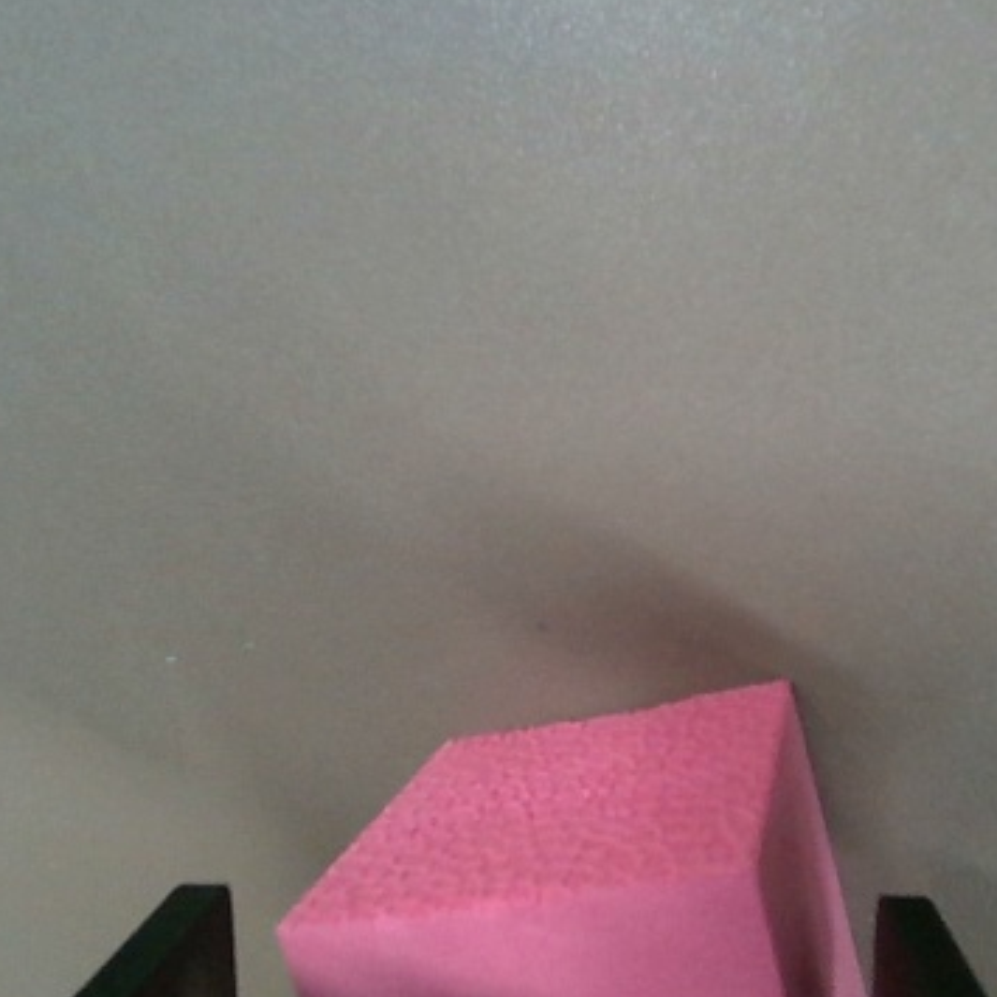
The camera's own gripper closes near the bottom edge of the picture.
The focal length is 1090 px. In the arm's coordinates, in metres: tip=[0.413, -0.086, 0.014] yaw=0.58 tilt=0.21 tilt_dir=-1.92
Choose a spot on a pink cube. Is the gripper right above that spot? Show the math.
Pink cube: pixel (579, 984)
Spot straight below the gripper: (555, 951)
Offset right in the picture ≈ 0.012 m
Offset up in the picture ≈ 0.020 m (measured parallel to the ground, though from here the point appears below the landing spot)
Picture right, in the arm's axes = (cos(yaw), sin(yaw)) = (cos(0.58), sin(0.58)) = (0.836, 0.548)
Picture up, in the arm's axes = (-sin(yaw), cos(yaw)) = (-0.548, 0.836)
Move = offset right × picture right + offset up × picture up = 0.012 × (0.836, 0.548) + 0.020 × (-0.548, 0.836) = (-0.001, 0.023) m
New position = tip + move = (0.413, -0.086) + (-0.001, 0.023) = (0.412, -0.063) m
Distance to move = √((-0.001)² + 0.023²) = 0.023 m
Lined up (within 0.02 m)? 0.023 ≥ 0.02, so no
